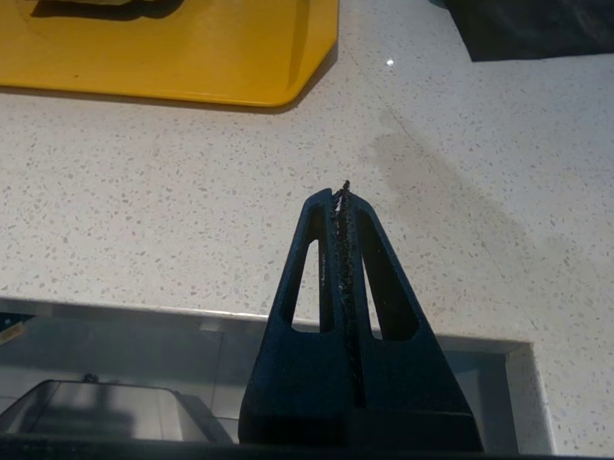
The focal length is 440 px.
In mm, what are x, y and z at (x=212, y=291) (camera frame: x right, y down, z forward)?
(-64, 41, 287)

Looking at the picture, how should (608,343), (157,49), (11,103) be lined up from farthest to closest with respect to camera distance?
1. (157,49)
2. (11,103)
3. (608,343)

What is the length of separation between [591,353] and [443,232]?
122mm

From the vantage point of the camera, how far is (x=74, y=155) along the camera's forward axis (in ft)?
1.080

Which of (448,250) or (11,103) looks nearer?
(448,250)

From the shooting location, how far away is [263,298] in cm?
28.9

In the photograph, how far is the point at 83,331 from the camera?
1079 millimetres

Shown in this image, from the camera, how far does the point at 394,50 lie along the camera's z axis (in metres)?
0.412

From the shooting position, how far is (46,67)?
369mm

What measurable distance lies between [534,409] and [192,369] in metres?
0.918

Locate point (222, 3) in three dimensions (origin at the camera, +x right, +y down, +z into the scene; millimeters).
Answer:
(-85, -227, 425)

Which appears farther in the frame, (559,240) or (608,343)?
(559,240)

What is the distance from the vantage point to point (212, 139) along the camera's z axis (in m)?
0.347

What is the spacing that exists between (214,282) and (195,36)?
0.248 metres

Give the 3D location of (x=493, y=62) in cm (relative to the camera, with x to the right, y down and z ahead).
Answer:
(17.8, -16.1, 41.5)

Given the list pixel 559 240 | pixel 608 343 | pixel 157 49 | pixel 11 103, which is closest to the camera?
pixel 608 343

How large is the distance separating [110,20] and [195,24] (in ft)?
0.267

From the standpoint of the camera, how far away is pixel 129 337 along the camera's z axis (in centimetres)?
107.6

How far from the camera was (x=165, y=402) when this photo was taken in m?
0.816

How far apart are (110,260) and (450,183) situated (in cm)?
26.0

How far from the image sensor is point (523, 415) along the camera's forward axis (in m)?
0.282

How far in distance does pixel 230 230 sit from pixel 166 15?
0.247 metres

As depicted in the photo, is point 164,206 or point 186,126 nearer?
point 164,206
